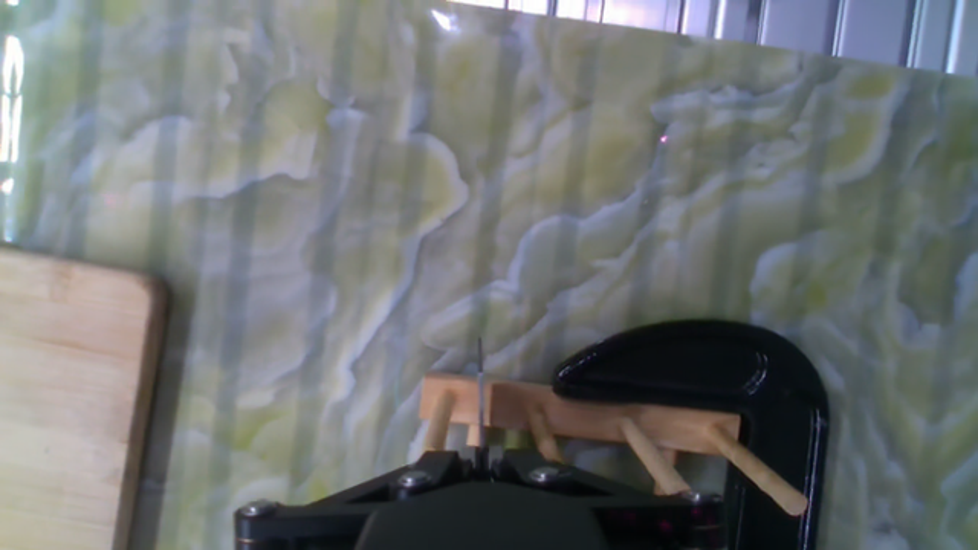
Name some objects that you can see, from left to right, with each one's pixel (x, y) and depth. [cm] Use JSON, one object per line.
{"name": "wooden cutting board", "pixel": [80, 344], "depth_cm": 32.5}
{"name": "wooden peg rack", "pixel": [656, 433], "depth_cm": 33.4}

